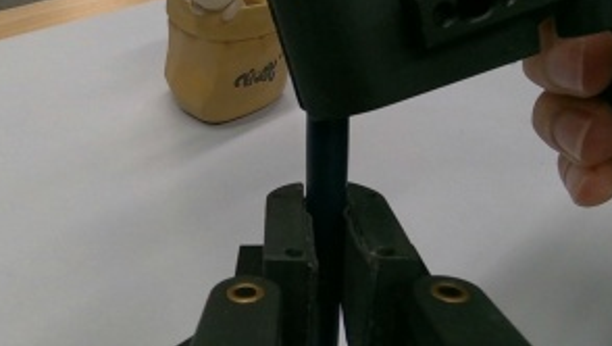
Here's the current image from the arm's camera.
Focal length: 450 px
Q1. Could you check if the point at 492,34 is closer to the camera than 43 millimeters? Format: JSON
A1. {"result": false}

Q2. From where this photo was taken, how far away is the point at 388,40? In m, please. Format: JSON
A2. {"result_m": 0.063}

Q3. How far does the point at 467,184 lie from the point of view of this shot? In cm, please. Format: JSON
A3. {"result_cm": 28.5}

